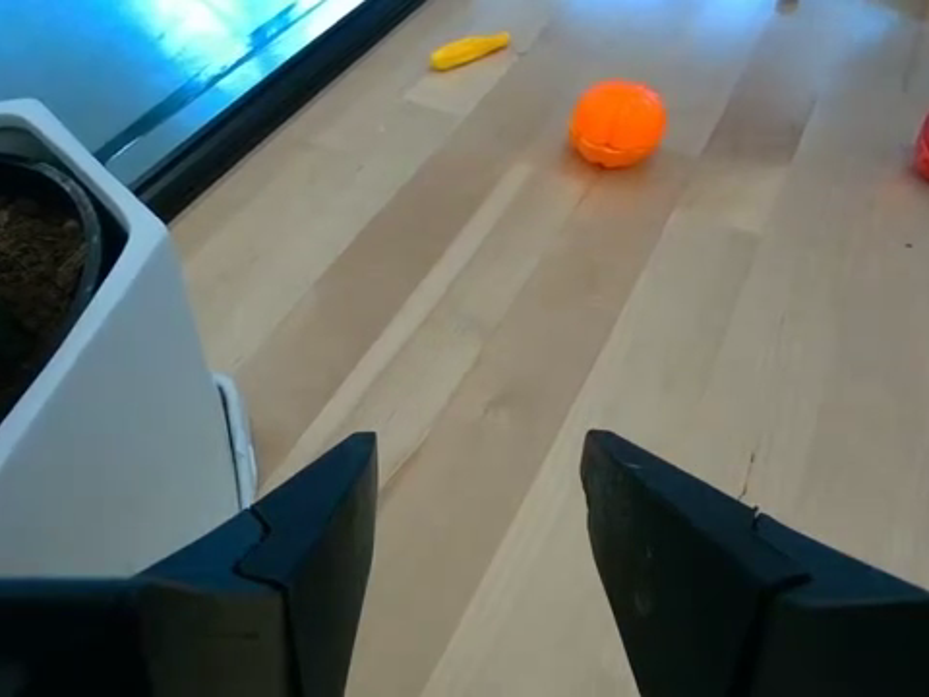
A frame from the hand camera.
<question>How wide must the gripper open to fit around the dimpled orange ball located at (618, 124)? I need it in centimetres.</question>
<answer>about 5.1 cm</answer>
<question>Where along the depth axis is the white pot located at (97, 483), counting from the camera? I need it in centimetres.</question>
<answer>about 14.2 cm</answer>
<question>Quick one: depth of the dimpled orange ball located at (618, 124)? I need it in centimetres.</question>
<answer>about 34.6 cm</answer>
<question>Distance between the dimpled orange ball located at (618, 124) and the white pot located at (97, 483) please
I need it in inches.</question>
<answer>about 12.4 in</answer>
